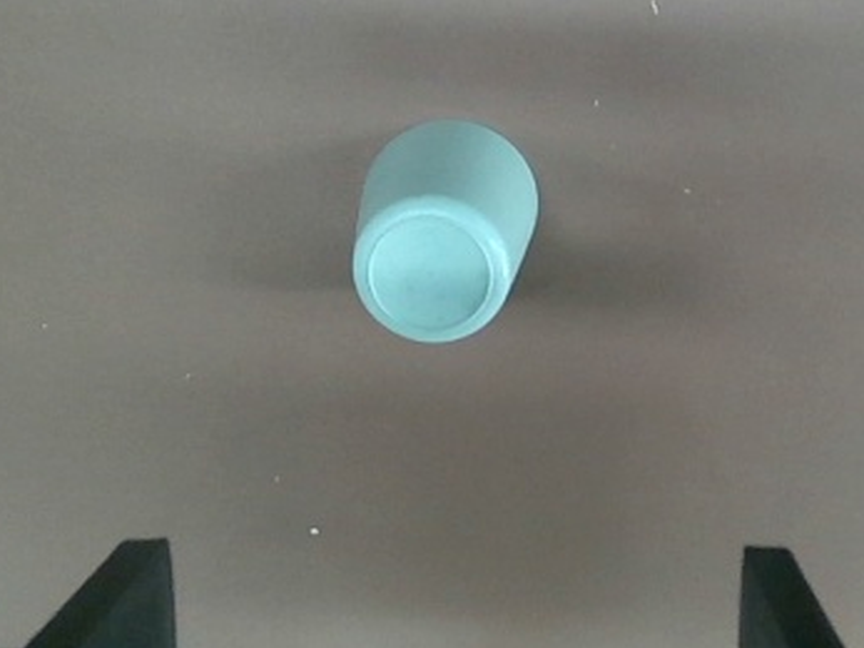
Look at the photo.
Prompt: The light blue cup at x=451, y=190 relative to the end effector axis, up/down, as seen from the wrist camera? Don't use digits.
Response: up five centimetres

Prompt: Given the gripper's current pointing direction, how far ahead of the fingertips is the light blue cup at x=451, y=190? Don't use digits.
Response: eighteen centimetres

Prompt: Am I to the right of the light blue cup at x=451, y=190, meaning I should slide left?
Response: yes

